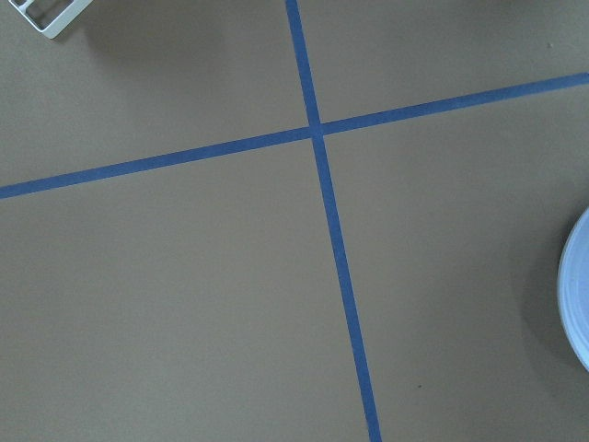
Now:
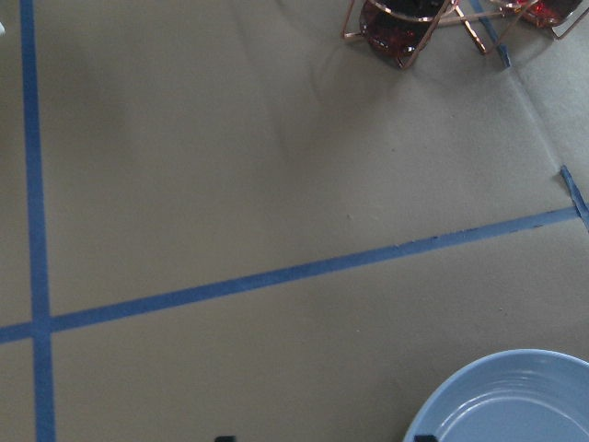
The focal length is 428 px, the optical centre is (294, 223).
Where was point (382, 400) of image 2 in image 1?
[558, 192]
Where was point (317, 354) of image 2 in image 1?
[513, 158]
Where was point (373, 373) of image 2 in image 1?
[554, 173]
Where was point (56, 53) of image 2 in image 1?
out of view
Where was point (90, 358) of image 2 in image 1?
[351, 153]
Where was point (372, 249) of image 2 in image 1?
[566, 75]
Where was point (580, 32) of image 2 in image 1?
out of view
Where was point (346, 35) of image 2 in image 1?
out of view
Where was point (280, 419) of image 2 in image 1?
[482, 200]
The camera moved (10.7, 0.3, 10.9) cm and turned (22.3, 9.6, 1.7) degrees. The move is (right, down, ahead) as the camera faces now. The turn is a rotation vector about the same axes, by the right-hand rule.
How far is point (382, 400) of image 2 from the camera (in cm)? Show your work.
In image 1: (558, 192)
Lens distortion: small
Corrected for the turn = (558, 192) rotated by (-22.3, -9.6, -1.7) degrees = (477, 352)
Parallax in x = 477 - 382 = 95 px
Pixels from centre = 477 - 294 = 183 px
Depth = (focal length * move right - pixels from centre * move ahead) / parallax = (428 * 10.7 - 183 * 10.9) / 95 = (4579.6 - 1994.7) / 95 = 2584.9 / 95 = 27.2 cm
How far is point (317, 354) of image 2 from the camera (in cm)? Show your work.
In image 1: (513, 158)
Lens distortion: small
Corrected for the turn = (513, 158) rotated by (-22.3, -9.6, -1.7) degrees = (431, 321)
Parallax in x = 431 - 317 = 114 px
Pixels from centre = 431 - 294 = 137 px
Depth = (focal length * move right - pixels from centre * move ahead) / parallax = (428 * 10.7 - 137 * 10.9) / 114 = (4579.6 - 1493.3) / 114 = 3086.3 / 114 = 27.1 cm
